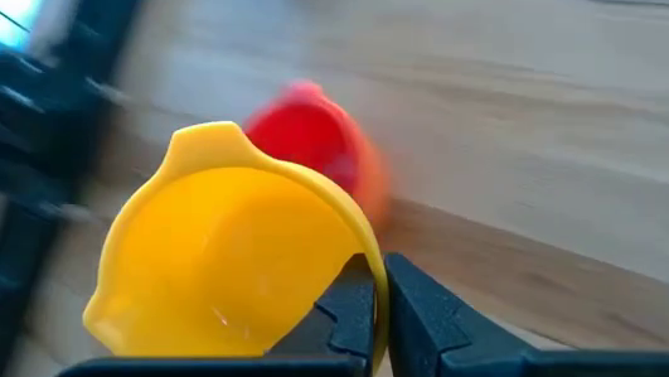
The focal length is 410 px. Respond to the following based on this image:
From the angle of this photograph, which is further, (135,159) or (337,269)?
(135,159)

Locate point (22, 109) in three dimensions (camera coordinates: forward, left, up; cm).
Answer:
(33.5, 25.4, 6.4)

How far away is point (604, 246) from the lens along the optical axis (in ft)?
0.63

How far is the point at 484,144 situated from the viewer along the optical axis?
0.743 feet

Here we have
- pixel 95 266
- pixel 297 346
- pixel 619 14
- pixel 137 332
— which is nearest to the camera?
pixel 297 346

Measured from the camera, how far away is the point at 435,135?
24.0 cm

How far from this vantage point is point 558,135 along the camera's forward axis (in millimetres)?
211

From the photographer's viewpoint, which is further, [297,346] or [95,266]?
[95,266]

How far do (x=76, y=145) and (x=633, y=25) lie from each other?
1.347 feet

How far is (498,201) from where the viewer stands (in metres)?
0.22

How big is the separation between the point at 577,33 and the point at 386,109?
11.0cm

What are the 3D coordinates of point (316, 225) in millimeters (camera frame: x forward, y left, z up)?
(119, 5, -11)

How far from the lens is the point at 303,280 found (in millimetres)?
122

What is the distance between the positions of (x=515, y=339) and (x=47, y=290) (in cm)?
42.9

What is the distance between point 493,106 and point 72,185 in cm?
35.2

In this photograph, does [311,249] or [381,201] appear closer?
[311,249]

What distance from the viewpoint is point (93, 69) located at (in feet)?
1.19

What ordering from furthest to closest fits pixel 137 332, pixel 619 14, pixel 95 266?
pixel 95 266
pixel 619 14
pixel 137 332

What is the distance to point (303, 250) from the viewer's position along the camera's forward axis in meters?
0.12

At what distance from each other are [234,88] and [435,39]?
0.498 feet

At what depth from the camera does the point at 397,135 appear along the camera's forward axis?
250mm

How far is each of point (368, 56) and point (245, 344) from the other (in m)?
0.20

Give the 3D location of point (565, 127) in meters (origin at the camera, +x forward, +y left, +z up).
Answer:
(0.210, -0.119, 0.031)
